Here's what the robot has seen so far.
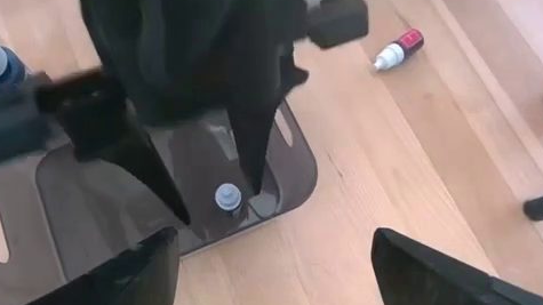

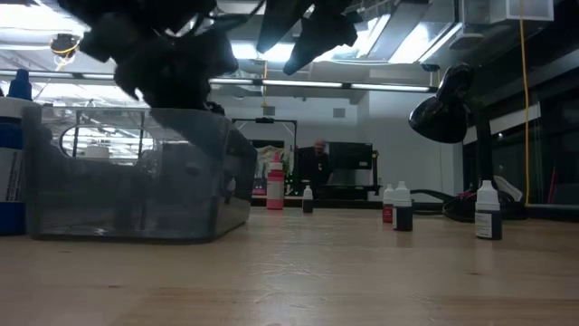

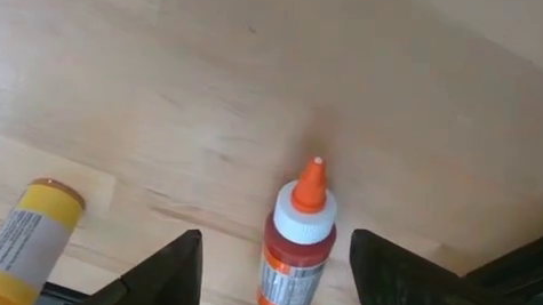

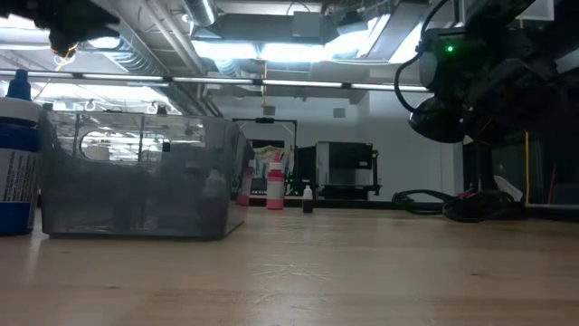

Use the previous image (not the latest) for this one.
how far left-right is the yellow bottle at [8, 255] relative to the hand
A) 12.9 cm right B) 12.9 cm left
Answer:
B
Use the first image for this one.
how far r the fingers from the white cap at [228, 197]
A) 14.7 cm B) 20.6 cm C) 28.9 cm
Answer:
A
